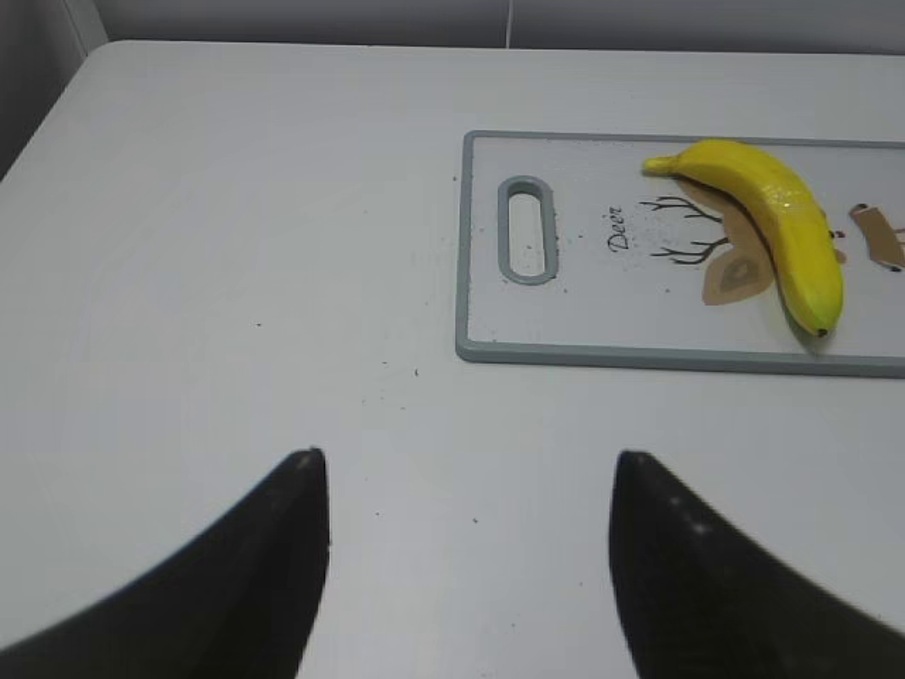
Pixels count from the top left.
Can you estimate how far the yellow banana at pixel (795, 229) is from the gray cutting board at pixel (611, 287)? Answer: around 12.1 centimetres
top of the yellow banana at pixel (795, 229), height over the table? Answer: around 4.1 centimetres
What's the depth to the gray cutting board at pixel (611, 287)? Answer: around 45.6 centimetres
